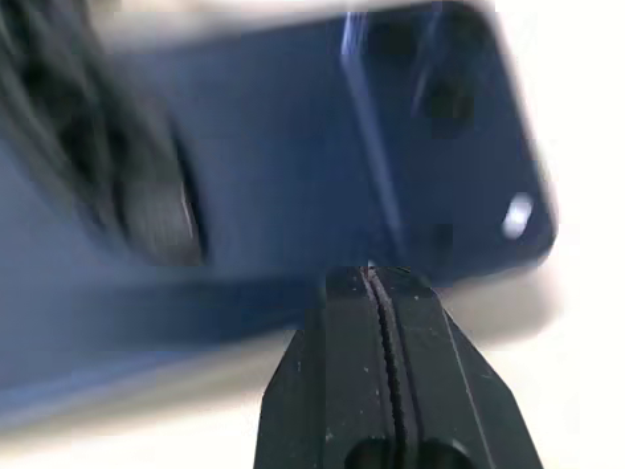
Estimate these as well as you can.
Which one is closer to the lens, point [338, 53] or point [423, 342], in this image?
Point [423, 342]

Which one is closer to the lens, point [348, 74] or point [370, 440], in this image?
Point [370, 440]

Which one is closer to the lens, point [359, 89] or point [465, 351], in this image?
Point [465, 351]

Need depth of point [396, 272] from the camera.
About 3 in

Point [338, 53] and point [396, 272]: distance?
About 3 in

